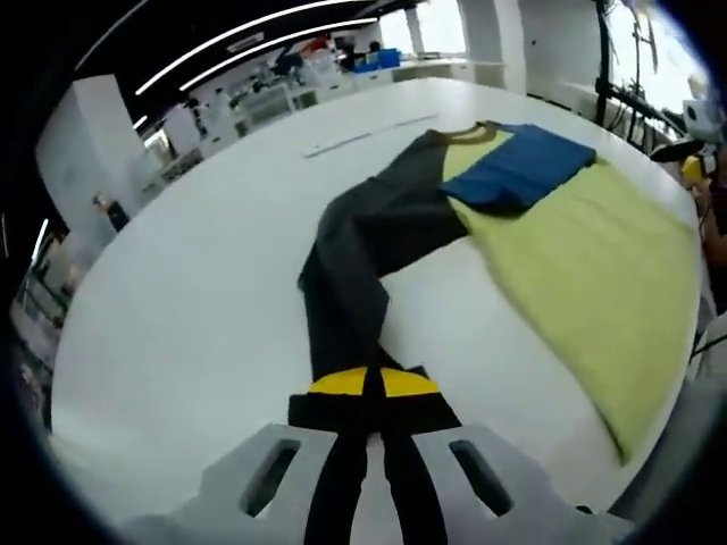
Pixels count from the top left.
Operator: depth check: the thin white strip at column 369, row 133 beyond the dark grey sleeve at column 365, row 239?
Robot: yes
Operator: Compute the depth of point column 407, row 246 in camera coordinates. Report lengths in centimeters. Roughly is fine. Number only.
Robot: 19
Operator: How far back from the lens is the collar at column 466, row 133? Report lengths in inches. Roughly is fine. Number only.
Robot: 13
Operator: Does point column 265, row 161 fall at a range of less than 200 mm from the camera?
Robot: no
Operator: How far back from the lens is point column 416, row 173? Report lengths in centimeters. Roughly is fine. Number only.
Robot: 26
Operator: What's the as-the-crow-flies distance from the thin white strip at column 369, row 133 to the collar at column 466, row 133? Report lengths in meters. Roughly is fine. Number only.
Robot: 0.17
